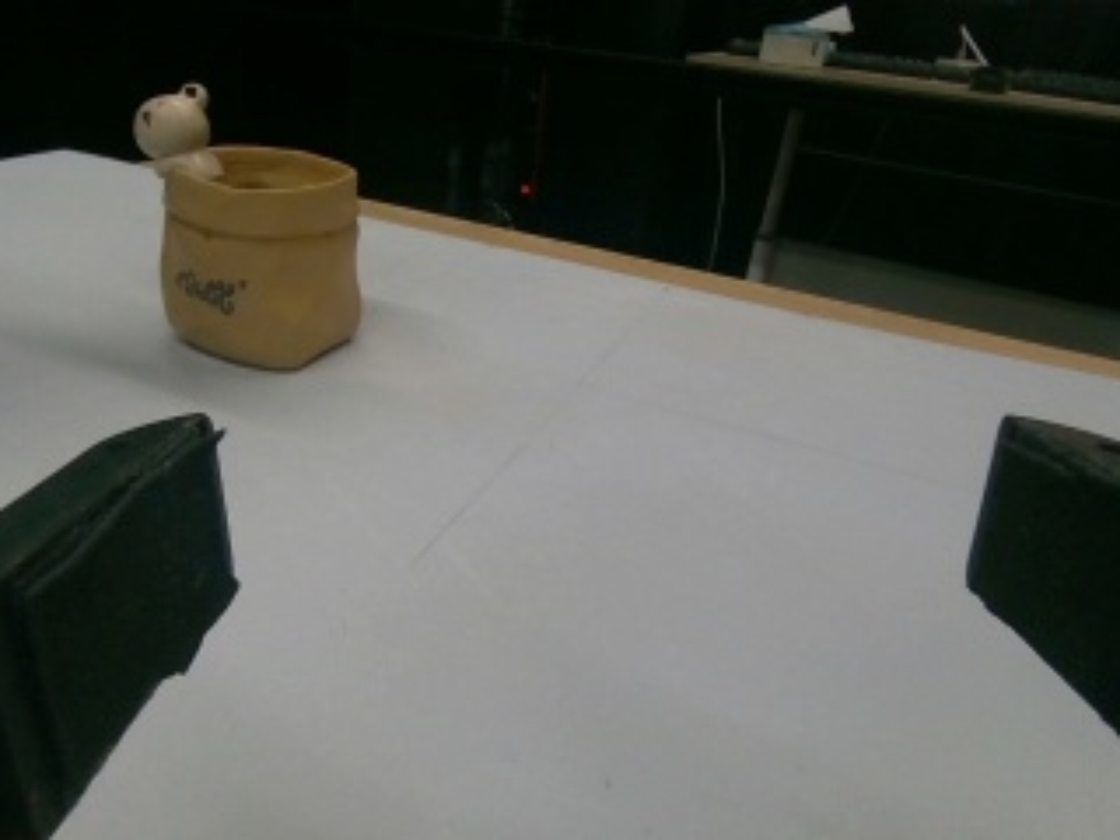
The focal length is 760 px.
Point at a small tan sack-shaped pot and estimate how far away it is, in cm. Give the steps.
Position in the image: (260, 288)
Edges: (162, 259), (355, 259)
Size in pixels = 355 − 162 = 193 px
Actual size ≈ 7.9 cm
Distance = focal length × actual size ÷ size in pixels = 760 × 7.9 ÷ 193 = 31.1 cm
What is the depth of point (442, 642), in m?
0.20
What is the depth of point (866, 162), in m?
1.59
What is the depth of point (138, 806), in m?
0.15
